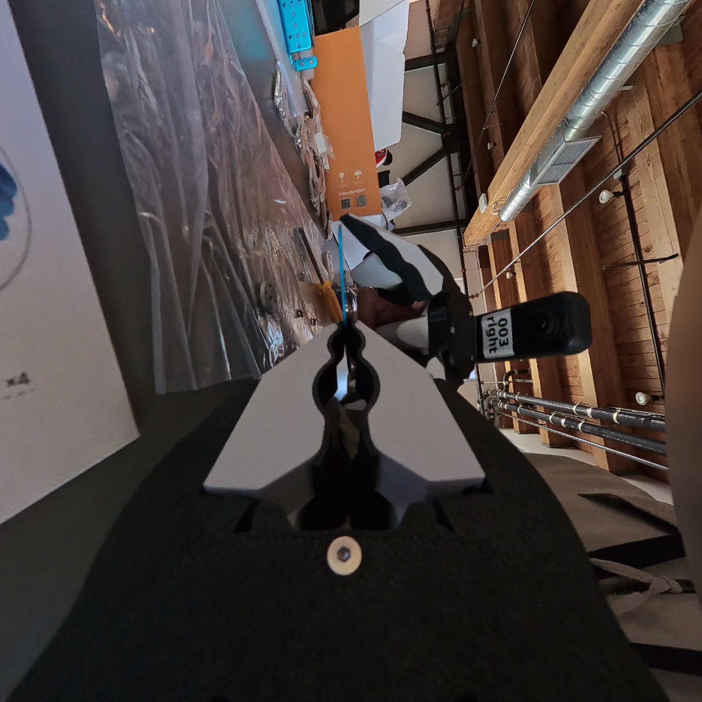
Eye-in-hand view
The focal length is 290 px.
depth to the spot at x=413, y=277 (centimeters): 22
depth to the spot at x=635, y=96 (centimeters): 253
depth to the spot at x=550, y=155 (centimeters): 304
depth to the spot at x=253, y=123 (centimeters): 19
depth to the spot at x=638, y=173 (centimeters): 258
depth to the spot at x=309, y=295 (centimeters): 29
